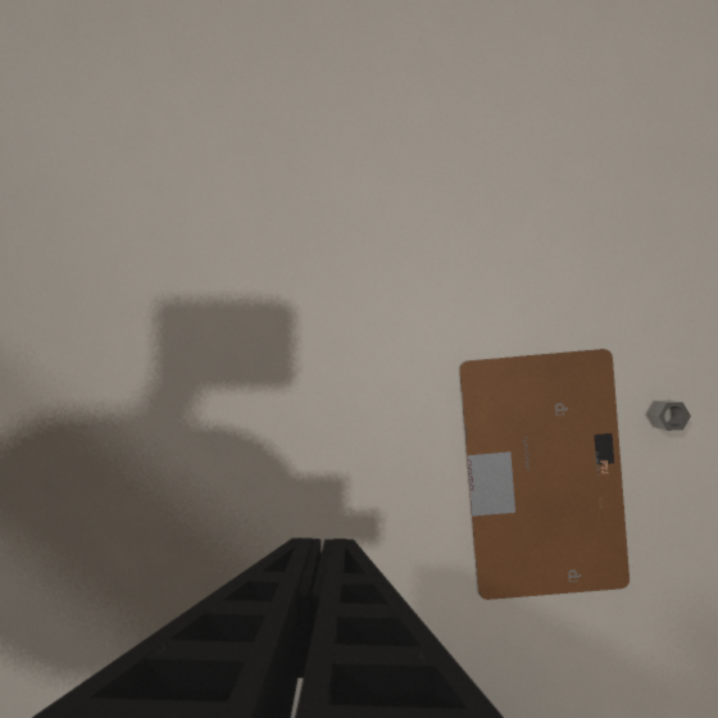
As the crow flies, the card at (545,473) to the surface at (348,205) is 0.118 m.
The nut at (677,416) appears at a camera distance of 0.132 m.
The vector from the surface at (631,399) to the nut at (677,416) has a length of 0.016 m.
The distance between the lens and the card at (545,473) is 0.134 m.
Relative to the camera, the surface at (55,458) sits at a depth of 0.136 m.
